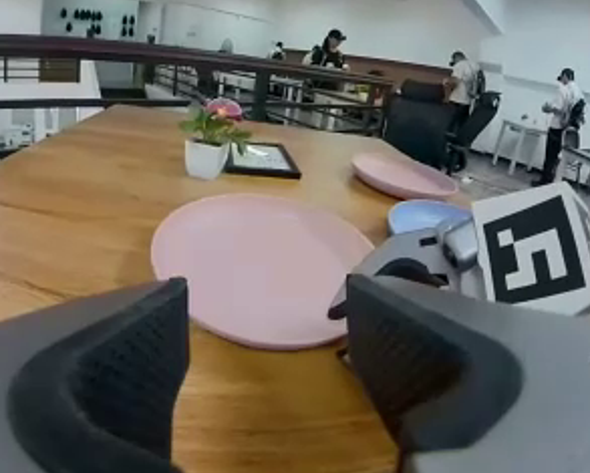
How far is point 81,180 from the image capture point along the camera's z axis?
420 millimetres

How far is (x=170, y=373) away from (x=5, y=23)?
6.369 meters

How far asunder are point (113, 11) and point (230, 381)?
6.766 metres

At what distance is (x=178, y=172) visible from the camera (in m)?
0.530

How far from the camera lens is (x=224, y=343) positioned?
26.5 centimetres

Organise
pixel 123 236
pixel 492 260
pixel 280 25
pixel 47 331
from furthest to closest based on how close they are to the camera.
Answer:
1. pixel 280 25
2. pixel 123 236
3. pixel 492 260
4. pixel 47 331

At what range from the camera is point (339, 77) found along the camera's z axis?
167.4 centimetres

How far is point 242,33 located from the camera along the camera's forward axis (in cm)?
466.1

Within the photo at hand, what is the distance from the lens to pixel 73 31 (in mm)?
3927

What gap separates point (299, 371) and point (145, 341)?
0.202 m

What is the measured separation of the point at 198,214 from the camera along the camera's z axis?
1.231 ft

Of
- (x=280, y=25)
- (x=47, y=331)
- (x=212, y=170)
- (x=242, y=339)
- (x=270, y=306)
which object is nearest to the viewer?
(x=47, y=331)

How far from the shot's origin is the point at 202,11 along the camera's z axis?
4447 millimetres

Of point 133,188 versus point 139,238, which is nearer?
point 139,238

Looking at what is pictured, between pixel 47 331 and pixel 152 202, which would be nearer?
pixel 47 331

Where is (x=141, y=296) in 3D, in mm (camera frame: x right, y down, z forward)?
(-42, 19, 82)

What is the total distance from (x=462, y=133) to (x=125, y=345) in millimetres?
3094

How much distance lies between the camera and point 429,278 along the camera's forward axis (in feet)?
0.746

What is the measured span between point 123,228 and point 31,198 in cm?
15.8

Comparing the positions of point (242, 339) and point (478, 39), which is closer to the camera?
point (242, 339)

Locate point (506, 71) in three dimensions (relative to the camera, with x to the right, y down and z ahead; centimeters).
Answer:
(340.2, -230.8, 379.0)

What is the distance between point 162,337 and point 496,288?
175 millimetres

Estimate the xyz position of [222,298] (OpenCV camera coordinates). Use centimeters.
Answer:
(-6.8, 6.1, 29.6)
